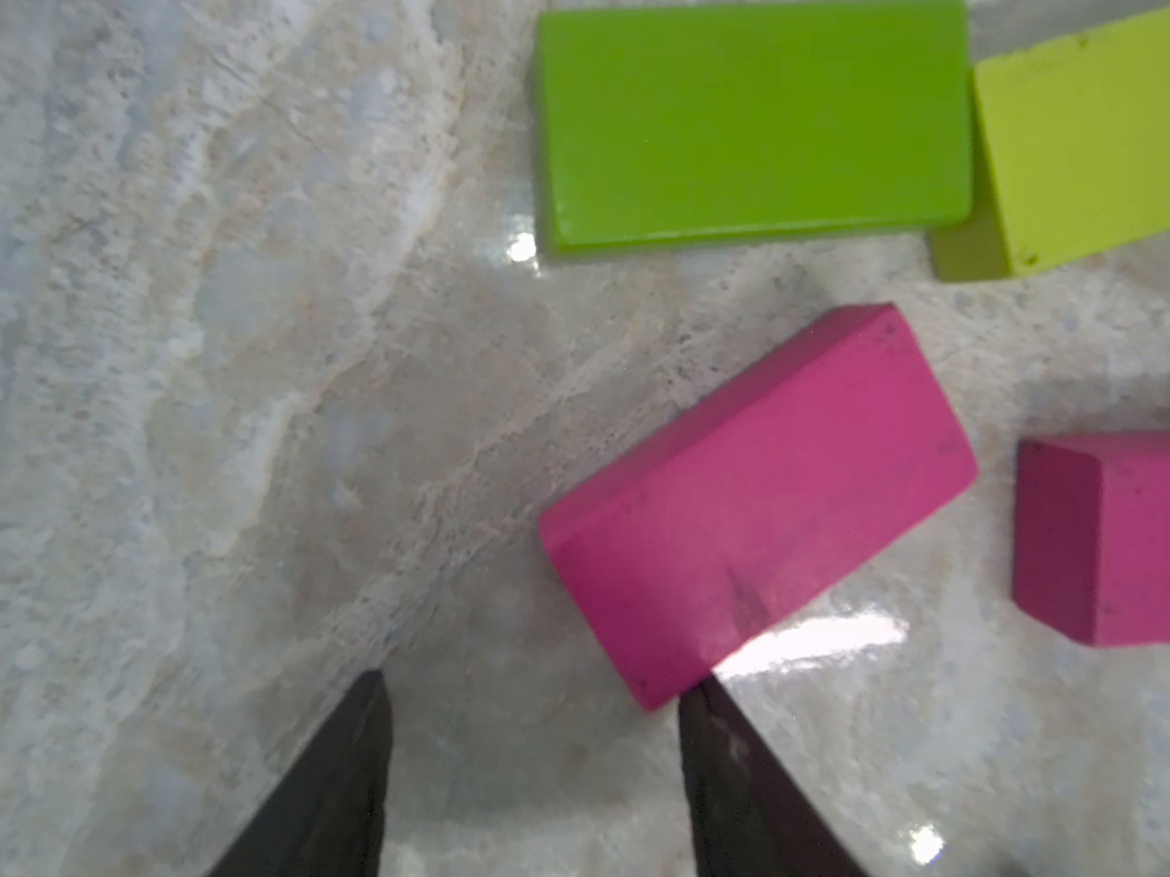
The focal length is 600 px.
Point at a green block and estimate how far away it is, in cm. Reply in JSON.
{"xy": [758, 121], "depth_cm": 8.2}
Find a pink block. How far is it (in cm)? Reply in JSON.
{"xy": [794, 473], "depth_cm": 8.5}
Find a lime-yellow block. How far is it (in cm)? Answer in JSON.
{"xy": [1159, 118], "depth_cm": 8.7}
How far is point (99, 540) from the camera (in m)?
0.093
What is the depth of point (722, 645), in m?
0.085
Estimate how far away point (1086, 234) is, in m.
0.087
